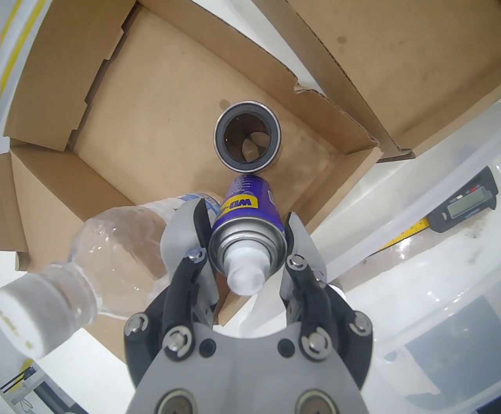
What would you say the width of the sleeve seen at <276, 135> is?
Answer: About 2.0 in across.
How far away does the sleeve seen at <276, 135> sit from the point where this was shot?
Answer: Looks like 5.2 in.
